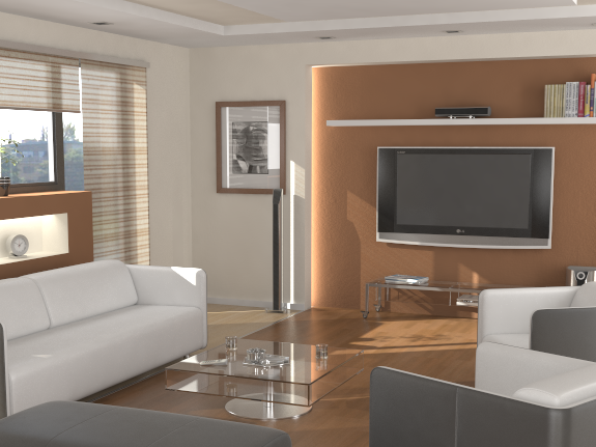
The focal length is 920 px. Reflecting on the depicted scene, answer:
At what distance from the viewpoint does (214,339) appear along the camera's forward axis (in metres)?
7.46

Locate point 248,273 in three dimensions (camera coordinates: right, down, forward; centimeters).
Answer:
(-49, 49, 901)

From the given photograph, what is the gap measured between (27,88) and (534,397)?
4.85m

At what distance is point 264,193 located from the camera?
884 centimetres

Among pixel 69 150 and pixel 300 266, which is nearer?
pixel 69 150

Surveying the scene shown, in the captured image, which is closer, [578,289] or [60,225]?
[578,289]

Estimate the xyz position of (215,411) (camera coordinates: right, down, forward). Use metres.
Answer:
(-0.49, 1.12, 5.43)

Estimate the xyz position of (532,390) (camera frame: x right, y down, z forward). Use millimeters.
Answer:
(849, 605, 3311)

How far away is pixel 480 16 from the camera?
716 cm

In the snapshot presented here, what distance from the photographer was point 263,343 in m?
5.91

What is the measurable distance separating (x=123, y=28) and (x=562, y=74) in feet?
12.2

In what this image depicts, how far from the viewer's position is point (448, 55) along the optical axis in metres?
8.08

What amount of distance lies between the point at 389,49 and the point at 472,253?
6.51 ft

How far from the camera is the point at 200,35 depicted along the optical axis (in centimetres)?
804

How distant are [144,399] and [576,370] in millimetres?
2991

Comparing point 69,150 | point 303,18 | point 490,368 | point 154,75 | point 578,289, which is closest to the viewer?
point 490,368

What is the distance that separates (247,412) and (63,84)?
327 centimetres

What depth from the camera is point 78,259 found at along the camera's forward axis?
24.1 ft

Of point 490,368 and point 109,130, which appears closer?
point 490,368

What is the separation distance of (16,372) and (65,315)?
1.29 metres

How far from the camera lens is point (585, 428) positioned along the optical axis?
10.7 ft

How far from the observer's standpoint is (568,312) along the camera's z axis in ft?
17.0

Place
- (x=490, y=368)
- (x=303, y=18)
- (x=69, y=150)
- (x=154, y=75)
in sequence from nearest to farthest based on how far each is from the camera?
(x=490, y=368), (x=303, y=18), (x=69, y=150), (x=154, y=75)
